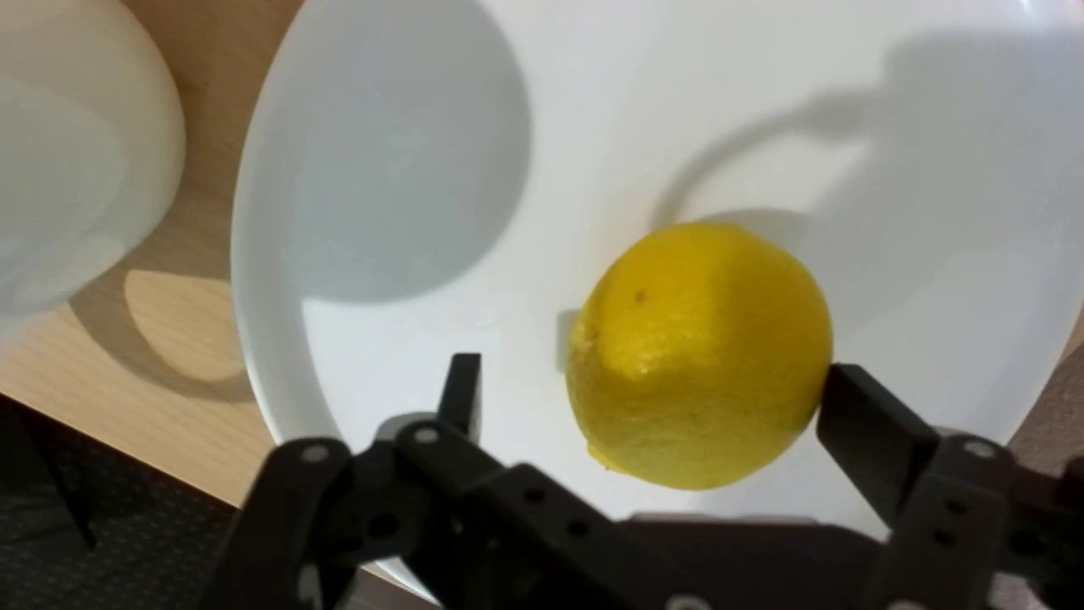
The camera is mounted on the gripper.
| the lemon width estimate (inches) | 2.5 |
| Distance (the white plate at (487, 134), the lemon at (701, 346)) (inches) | 3.2 |
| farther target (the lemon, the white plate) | white plate |
